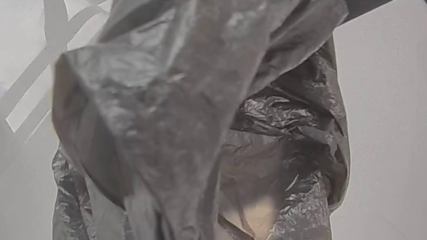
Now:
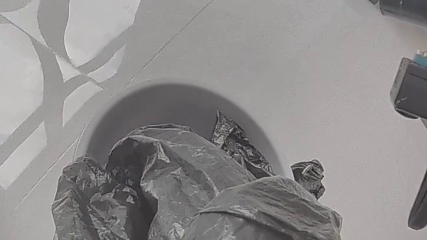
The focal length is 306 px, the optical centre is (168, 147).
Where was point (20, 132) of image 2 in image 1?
[29, 63]
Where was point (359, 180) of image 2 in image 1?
[367, 110]
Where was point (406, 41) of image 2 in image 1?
out of view
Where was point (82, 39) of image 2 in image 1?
out of view
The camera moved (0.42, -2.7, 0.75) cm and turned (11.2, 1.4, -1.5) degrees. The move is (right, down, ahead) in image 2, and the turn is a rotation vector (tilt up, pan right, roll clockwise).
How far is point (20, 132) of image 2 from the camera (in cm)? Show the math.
In image 1: (29, 63)
Lens distortion: too large to triangulate
Depth ≈ 49.4 cm
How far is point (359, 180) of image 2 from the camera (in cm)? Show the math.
In image 1: (367, 110)
Lens distortion: too large to triangulate
Depth ≈ 70.9 cm
